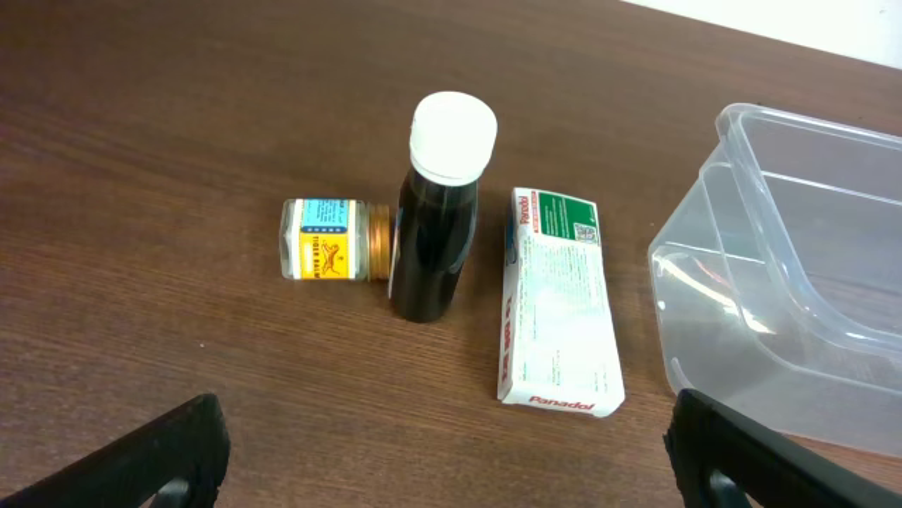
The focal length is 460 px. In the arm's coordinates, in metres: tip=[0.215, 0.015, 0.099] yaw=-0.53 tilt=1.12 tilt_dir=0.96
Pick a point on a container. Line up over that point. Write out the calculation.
Container: pixel (775, 253)
Spot straight below the gripper: below the image
Gap right in the image ≈ 0.128 m
Gap up in the image ≈ 0.076 m
Image right, in the arm's axes = (cos(yaw), sin(yaw)) = (cos(-0.53), sin(-0.53)) = (0.863, -0.506)
Image up, in the arm's axes = (-sin(yaw), cos(yaw)) = (0.506, 0.863)
Move = gap right · image right + gap up · image up = 0.128 · (0.863, -0.506) + 0.076 · (0.506, 0.863) = (0.149, 0.001) m
Target = tip + move = (0.215, 0.015) + (0.149, 0.001) = (0.364, 0.016) m
Length of the move = √(0.149² + 0.001²) = 0.149 m
Lined up before moving (within 0.02 m)? 0.149 ≥ 0.02, so no
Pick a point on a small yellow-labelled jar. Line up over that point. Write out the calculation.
Small yellow-labelled jar: pixel (336, 230)
Spot straight below the gripper: below the image
Gap right in the image ≈ -0.042 m
Gap up in the image ≈ 0.107 m
Image right, in the arm's axes = (cos(yaw), sin(yaw)) = (cos(-0.53), sin(-0.53)) = (0.863, -0.506)
Image up, in the arm's axes = (-sin(yaw), cos(yaw)) = (0.506, 0.863)
Move = gap right · image right + gap up · image up = -0.042 · (0.863, -0.506) + 0.107 · (0.506, 0.863) = (0.018, 0.114) m
Target = tip + move = (0.215, 0.015) + (0.018, 0.114) = (0.233, 0.129) m
Length of the move = √(0.018² + 0.114²) = 0.115 m
Lined up before moving (within 0.02 m)? 0.115 ≥ 0.02, so no
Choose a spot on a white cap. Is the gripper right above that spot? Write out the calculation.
White cap: pixel (455, 124)
Spot straight below the gripper: below the image
Gap right in the image ≈ 0.002 m
Gap up in the image ≈ 0.103 m
Image right, in the arm's axes = (cos(yaw), sin(yaw)) = (cos(-0.53), sin(-0.53)) = (0.863, -0.506)
Image up, in the arm's axes = (-sin(yaw), cos(yaw)) = (0.506, 0.863)
Move = gap right · image right + gap up · image up = 0.002 · (0.863, -0.506) + 0.103 · (0.506, 0.863) = (0.054, 0.088) m
Target = tip + move = (0.215, 0.015) + (0.054, 0.088) = (0.269, 0.103) m
Length of the move = √(0.054² + 0.088²) = 0.103 m
Lined up (within 0.02 m)? 0.103 ≥ 0.02, so no
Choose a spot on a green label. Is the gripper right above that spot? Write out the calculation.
Green label: pixel (565, 212)
Spot straight below the gripper: below the image
Gap right in the image ≈ 0.080 m
Gap up in the image ≈ 0.148 m
Image right, in the arm's axes = (cos(yaw), sin(yaw)) = (cos(-0.53), sin(-0.53)) = (0.863, -0.506)
Image up, in the arm's axes = (-sin(yaw), cos(yaw)) = (0.506, 0.863)
Move = gap right · image right + gap up · image up = 0.080 · (0.863, -0.506) + 0.148 · (0.506, 0.863) = (0.144, 0.087) m
Target = tip + move = (0.215, 0.015) + (0.144, 0.087) = (0.359, 0.102) m
Length of the move = √(0.144² + 0.087²) = 0.168 m
Lined up (within 0.02 m)? 0.168 ≥ 0.02, so no
